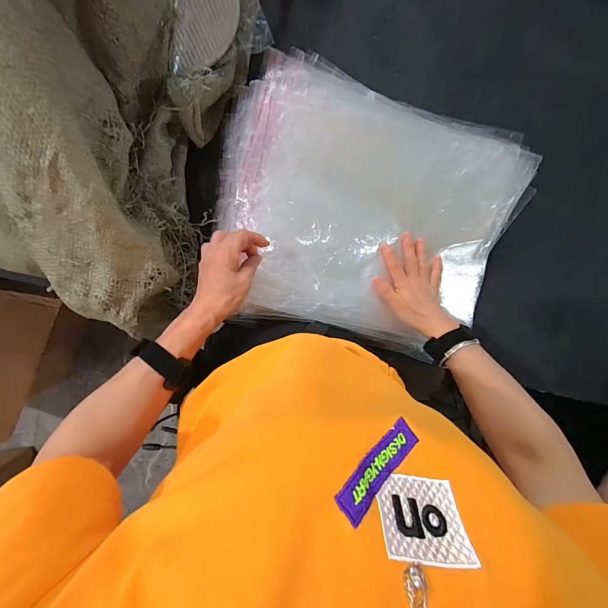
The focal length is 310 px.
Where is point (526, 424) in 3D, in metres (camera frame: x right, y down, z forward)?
(0.230, 0.124, 0.320)

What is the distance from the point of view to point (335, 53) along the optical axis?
48.9 cm

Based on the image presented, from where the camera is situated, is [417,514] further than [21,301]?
No

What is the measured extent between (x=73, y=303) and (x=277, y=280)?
241 mm

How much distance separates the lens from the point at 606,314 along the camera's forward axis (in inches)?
23.29

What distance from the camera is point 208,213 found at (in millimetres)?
440

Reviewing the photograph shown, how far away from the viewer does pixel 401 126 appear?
442 mm

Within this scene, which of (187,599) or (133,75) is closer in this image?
(187,599)

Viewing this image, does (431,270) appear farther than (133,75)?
Yes

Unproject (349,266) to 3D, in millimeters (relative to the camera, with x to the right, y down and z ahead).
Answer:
(67, -56, 463)

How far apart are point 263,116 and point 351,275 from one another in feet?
0.816

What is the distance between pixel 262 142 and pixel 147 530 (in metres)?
0.435

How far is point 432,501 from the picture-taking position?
6.18 inches

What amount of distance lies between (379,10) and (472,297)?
46.2cm

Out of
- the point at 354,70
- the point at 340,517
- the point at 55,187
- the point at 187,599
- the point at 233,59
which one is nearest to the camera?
the point at 187,599

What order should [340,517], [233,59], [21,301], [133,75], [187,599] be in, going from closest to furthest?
[187,599] < [340,517] < [133,75] < [233,59] < [21,301]

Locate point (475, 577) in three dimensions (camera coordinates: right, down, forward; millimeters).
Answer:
(73, 116, 132)

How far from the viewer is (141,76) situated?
369mm

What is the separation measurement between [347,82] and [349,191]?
0.144m

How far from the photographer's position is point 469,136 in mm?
446

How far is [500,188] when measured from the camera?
0.451 m

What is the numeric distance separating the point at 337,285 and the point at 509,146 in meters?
0.314

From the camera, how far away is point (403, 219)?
48.2 centimetres
